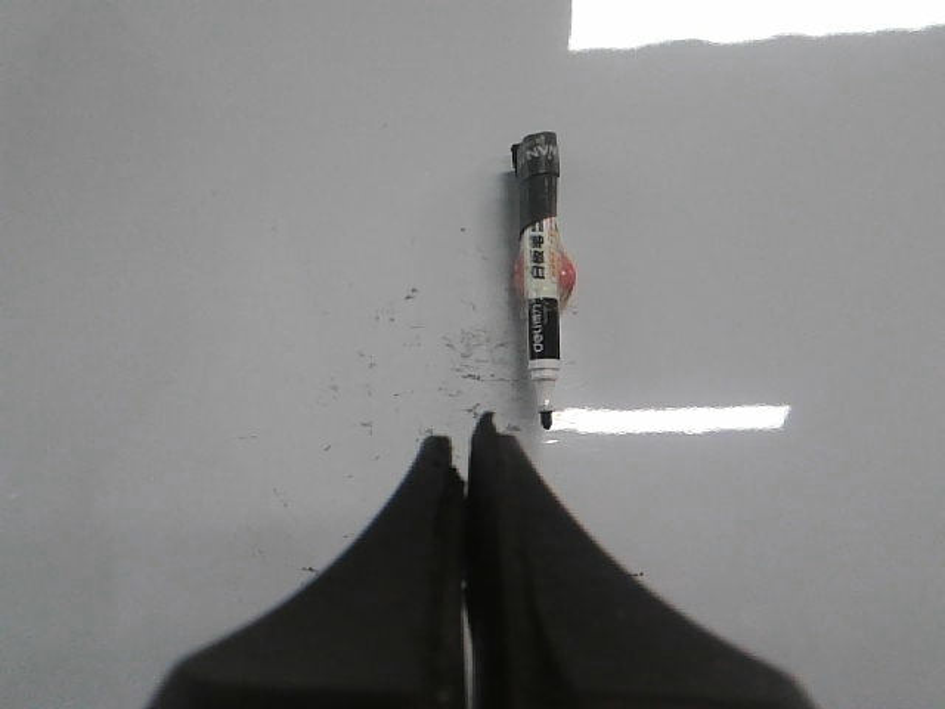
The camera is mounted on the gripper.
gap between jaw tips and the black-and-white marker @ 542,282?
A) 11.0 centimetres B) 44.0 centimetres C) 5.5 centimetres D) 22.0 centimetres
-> D) 22.0 centimetres
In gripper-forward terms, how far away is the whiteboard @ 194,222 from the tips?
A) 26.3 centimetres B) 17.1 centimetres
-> A) 26.3 centimetres
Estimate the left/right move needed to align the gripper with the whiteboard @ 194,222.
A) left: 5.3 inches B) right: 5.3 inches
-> A) left: 5.3 inches
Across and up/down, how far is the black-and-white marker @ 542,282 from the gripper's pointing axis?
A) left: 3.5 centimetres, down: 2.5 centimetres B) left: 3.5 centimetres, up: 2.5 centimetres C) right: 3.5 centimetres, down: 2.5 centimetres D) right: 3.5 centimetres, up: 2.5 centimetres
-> C) right: 3.5 centimetres, down: 2.5 centimetres
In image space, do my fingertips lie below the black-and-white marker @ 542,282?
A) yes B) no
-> A) yes
